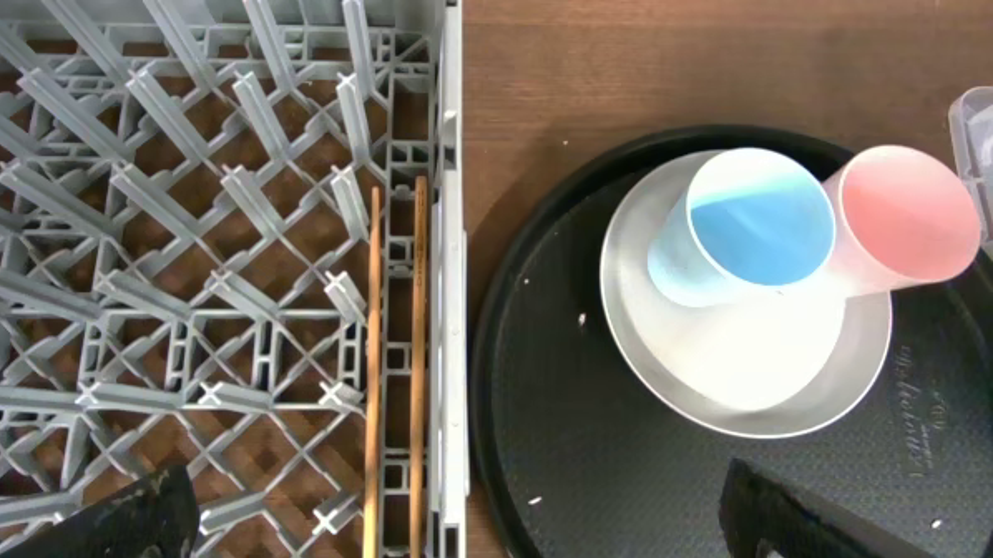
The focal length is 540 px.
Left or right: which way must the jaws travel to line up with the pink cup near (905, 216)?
right
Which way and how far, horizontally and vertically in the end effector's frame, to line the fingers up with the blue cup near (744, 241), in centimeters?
right 16.2 cm, down 3.3 cm
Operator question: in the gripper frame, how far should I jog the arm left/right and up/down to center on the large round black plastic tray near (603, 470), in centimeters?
right 8.5 cm, down 16.3 cm
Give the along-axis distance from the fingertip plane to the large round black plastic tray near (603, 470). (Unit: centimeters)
17.5 cm
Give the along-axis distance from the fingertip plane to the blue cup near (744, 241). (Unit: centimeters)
22.1 cm
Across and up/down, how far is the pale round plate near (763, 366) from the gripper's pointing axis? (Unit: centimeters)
right 19.2 cm, down 11.7 cm
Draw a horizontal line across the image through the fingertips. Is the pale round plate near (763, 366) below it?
no
